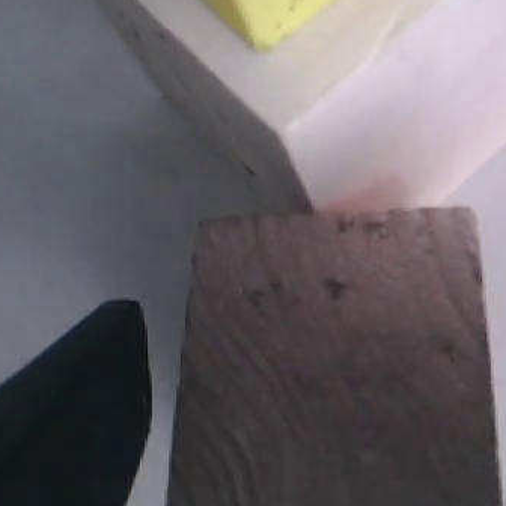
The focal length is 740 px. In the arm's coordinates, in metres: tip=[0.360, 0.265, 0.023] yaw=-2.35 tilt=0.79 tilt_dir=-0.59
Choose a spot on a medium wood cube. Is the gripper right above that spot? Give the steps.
Medium wood cube: at (336, 371)
Spot straight below the gripper: (347, 354)
Error right in the picture ~ -0.001 m
Error up in the picture ~ -0.003 m
Picture right, in the arm's axes = (cos(yaw), sin(yaw)) = (cos(-2.35), sin(-2.35)) = (-0.703, -0.711)
Picture up, in the arm's axes = (-sin(yaw), cos(yaw)) = (0.711, -0.703)
Move = error right * picture right + error up * picture up = -0.001 * (-0.703, -0.711) + (-0.003) * (0.711, -0.703) = (-0.001, 0.003) m
Goal = tip + move = (0.360, 0.265) + (-0.001, 0.003) = (0.359, 0.268) m
Length of the move = sqrt((-0.001)**2 + 0.003**2) = 0.003 m
Lined up (within 0.02 m)? 0.003 < 0.02, so yes
